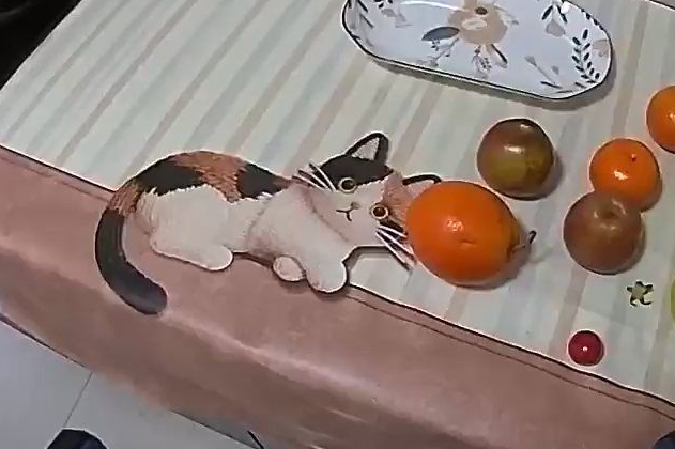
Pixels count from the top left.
Q: Which is the narrower of the two in the real world, the floral plate at pixel (492, 35) or the big orange at pixel (463, 233)?
A: The big orange.
Q: Which is it in the photo: is the big orange at pixel (463, 233) up or down from the floral plate at pixel (492, 35)?
A: Down.
